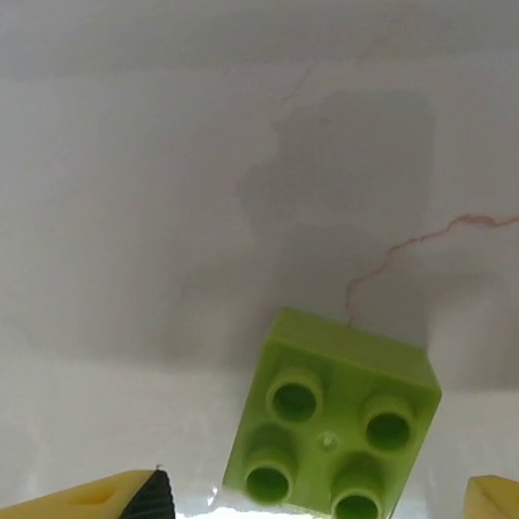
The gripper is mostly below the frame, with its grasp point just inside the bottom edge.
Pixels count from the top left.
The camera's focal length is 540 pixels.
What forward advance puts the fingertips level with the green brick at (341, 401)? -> Approx. 0.2 inches.
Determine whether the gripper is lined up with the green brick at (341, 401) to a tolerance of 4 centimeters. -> Yep
